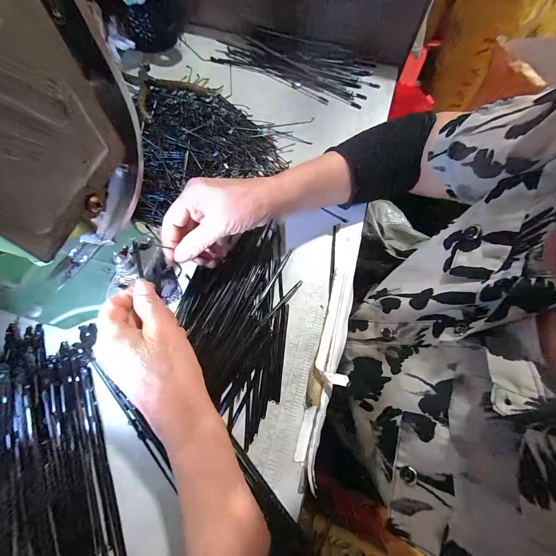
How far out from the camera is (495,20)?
44.11 inches

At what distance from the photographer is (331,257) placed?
0.318 meters

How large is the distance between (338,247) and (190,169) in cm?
21.9

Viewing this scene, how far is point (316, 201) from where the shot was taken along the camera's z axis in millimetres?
291

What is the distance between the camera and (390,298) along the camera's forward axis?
27.5 centimetres

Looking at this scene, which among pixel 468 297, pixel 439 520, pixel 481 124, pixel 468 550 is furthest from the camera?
pixel 481 124

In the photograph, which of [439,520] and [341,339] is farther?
[341,339]

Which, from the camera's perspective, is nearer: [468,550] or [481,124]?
[468,550]

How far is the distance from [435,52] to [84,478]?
68.72 inches

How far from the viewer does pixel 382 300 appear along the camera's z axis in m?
0.281

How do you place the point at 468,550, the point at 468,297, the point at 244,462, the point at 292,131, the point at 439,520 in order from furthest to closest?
the point at 292,131 > the point at 244,462 > the point at 468,297 > the point at 439,520 > the point at 468,550

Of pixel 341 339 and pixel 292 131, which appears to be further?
pixel 292 131

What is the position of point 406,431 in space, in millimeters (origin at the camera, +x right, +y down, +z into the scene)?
(100, 120, 203)

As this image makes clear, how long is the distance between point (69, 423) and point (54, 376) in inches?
1.86

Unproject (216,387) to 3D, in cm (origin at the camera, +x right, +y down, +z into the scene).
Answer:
(-5.9, 10.7, 24.7)

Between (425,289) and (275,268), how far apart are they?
0.499 ft

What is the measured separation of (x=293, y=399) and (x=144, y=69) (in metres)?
0.543

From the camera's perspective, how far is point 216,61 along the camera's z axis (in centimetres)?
45.6

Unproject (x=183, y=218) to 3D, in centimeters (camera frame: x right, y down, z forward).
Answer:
(-9.0, -5.5, 24.8)

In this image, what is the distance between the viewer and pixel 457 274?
0.228 m

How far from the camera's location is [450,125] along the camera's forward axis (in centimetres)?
28.6

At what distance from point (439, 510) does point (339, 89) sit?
52.6cm

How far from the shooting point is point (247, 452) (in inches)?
9.14
